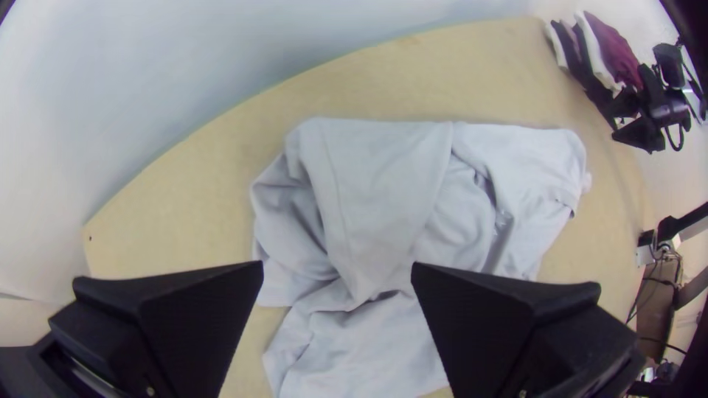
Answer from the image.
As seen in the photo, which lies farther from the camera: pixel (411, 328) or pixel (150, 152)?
pixel (150, 152)
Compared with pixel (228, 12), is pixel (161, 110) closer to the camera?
no
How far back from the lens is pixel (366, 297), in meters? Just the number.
0.183
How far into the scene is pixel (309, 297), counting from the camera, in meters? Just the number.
0.229
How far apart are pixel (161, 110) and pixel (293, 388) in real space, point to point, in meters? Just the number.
0.351
